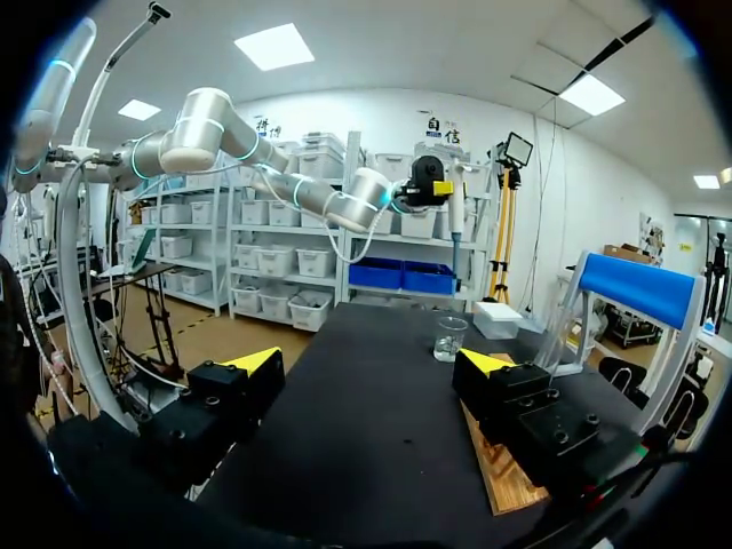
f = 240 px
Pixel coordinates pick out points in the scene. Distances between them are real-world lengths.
the spot at 286,320 / the spot at 342,374 distance	183 cm
measured depth of the spot at 286,320	206 cm
the spot at 557,203 observed depth	212 cm
